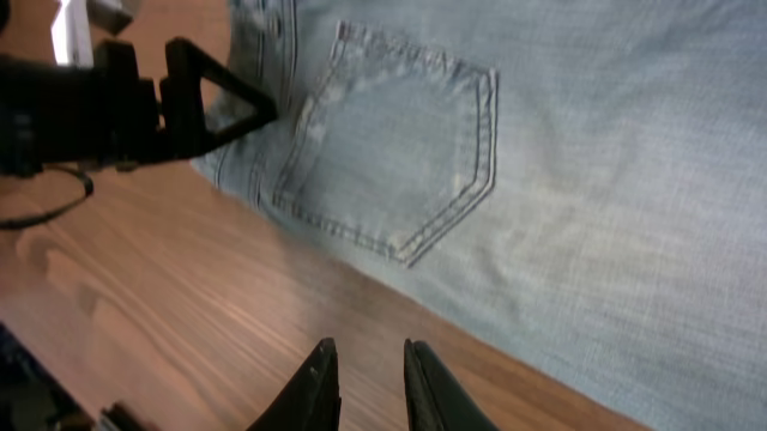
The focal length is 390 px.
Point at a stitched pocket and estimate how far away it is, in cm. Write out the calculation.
Location: (387, 174)
Endpoints: (360, 246), (435, 49)
Apparent size = sqrt((435 - 360)^2 + (246 - 49)^2) = 211 px
True size ≈ 13.3 cm
Distance from the camera = focal length * true size / apparent size = 390 * 13.3 / 211 = 24.6 cm
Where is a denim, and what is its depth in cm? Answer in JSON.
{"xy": [509, 153], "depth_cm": 22.4}
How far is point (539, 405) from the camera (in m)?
0.23
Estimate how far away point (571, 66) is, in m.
0.20
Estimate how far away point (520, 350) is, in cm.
22.9
